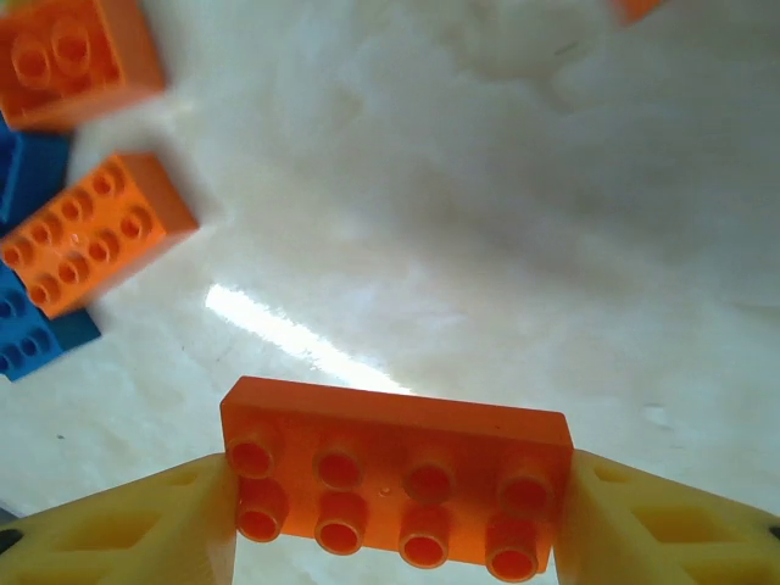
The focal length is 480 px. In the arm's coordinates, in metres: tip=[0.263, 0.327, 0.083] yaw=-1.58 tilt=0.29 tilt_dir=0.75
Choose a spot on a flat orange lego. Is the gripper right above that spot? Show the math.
Flat orange lego: pixel (395, 475)
Where the gripper would land: (393, 478)
Offset right in the picture ~ 0.002 m
Offset up in the picture ~ 0.006 m
Picture right, in the arm's axes = (cos(yaw), sin(yaw)) = (cos(-1.58), sin(-1.58)) = (-0.009, -1.000)
Picture up, in the arm's axes = (-sin(yaw), cos(yaw)) = (1.000, -0.009)
Move = offset right * picture right + offset up * picture up = 0.002 * (-0.009, -1.000) + 0.006 * (1.000, -0.009) = (0.006, -0.002) m
New position = tip + move = (0.263, 0.327) + (0.006, -0.002) = (0.269, 0.325) m
Length of the move = sqrt(0.006**2 + (-0.002)**2) = 0.006 m
Lined up (within 0.02 m)? 0.006 < 0.02, so yes
